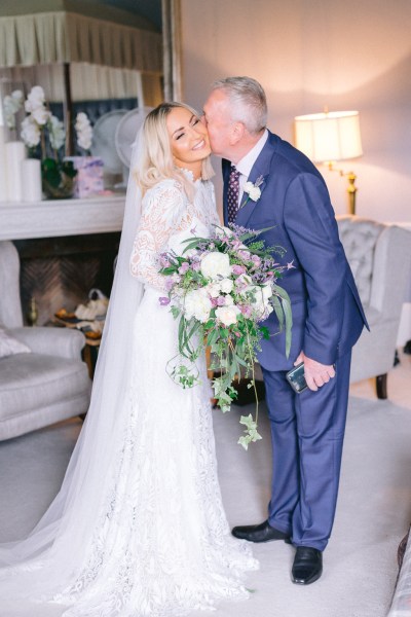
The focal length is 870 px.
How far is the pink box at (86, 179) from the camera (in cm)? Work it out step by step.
Opposite edges: (84, 155), (84, 198)
Actual size ≈ 31.5 cm
Size in pixels = 198 - 155 = 43 px
Distance = focal length × actual size / size in pixels = 870 × 31.5 / 43 = 637.3 cm
